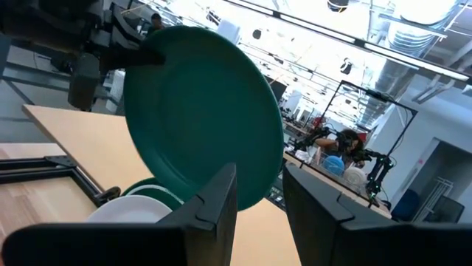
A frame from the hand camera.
If the robot moves its gripper to the left, does the gripper head toward the green plate located at 203,121?
Yes
If the camera-carrying gripper advances 4 inches, do the fingertips stop short of the point even with the green plate located at 203,121?
Yes
is the robot hand on the right or left of the white plate located at 133,207 in this shot?
right
